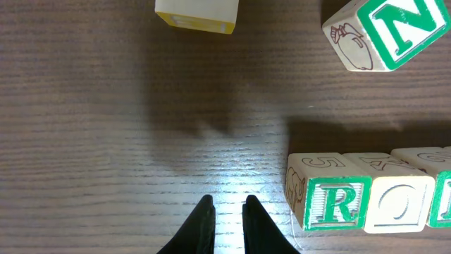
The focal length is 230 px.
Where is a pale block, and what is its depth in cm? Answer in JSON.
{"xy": [430, 158], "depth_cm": 11.6}
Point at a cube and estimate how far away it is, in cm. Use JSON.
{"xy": [403, 186], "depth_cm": 10.3}
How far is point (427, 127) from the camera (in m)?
0.13
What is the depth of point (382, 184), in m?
0.10
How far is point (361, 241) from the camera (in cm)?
14.6
